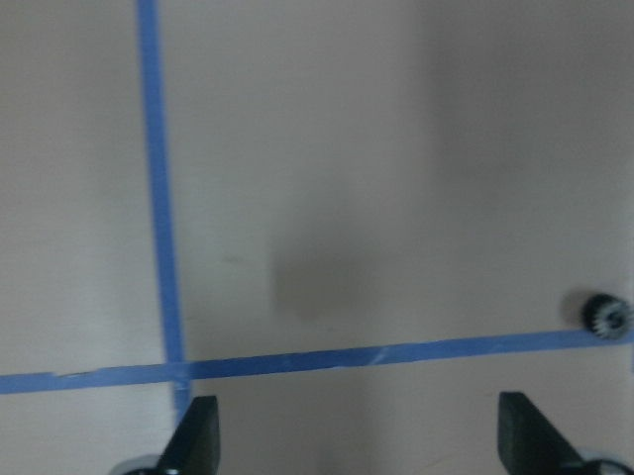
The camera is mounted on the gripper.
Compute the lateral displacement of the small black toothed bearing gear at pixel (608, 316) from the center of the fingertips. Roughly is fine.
Probably 14 cm right.

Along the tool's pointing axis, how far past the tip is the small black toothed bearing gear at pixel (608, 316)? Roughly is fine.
8 cm from the fingertips.

